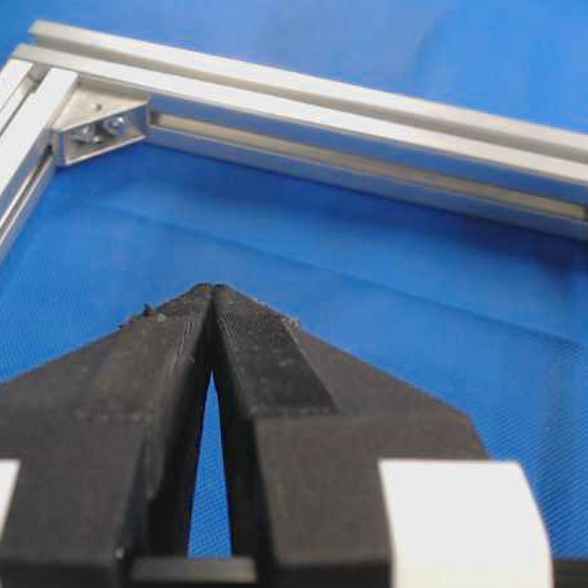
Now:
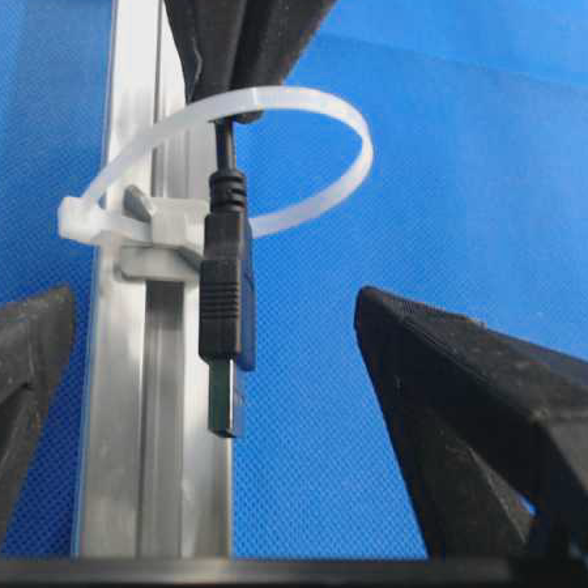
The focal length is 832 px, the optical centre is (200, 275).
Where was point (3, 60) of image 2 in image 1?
out of view
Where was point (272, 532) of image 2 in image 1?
out of view
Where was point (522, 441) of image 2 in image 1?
on the gripper
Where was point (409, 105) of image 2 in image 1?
out of view
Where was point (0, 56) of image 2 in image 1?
out of view
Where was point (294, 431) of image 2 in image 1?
out of view
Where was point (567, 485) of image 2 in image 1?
on the gripper
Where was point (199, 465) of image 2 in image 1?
out of view
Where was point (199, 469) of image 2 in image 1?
out of view
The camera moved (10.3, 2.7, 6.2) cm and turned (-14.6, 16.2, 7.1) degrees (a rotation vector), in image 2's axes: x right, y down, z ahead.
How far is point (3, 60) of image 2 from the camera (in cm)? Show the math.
Match in image 1: out of view, so can't triangulate
Depth ≈ 23.3 cm
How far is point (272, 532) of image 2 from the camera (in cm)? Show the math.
Match in image 1: out of view, so can't triangulate
Depth ≈ 18.7 cm
